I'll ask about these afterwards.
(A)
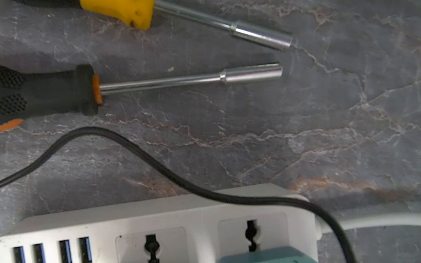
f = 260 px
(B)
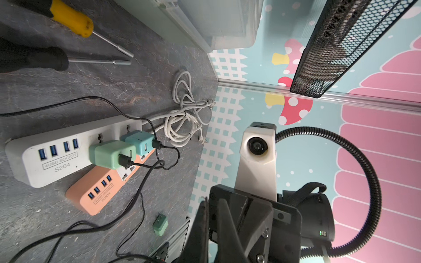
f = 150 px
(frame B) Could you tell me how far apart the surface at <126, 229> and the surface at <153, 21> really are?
Approximately 423 millimeters
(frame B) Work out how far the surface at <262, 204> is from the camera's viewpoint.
Approximately 150 millimeters
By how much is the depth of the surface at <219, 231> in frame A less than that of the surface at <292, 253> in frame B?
27 millimeters
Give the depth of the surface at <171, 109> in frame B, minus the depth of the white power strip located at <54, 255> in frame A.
328 millimeters
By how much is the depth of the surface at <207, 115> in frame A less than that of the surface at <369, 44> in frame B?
79 millimeters
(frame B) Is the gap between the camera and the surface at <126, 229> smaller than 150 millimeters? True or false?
False
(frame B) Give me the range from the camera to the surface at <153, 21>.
Approximately 255 millimeters
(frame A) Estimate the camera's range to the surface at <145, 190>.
Approximately 146 millimeters
